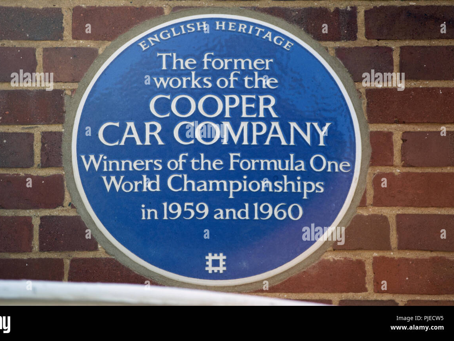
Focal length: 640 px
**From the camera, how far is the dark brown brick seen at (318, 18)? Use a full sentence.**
Measured from the camera, the dark brown brick seen at (318, 18) is 43.4 in away.

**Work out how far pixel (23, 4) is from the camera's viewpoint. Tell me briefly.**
Pixel (23, 4) has a depth from the camera of 43.5 in.

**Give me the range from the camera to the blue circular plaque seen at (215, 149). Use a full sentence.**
The depth at the blue circular plaque seen at (215, 149) is 43.0 in.

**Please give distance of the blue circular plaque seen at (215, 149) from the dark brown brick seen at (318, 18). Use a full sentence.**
The 3D distance between the blue circular plaque seen at (215, 149) and the dark brown brick seen at (318, 18) comes to 11.4 in.

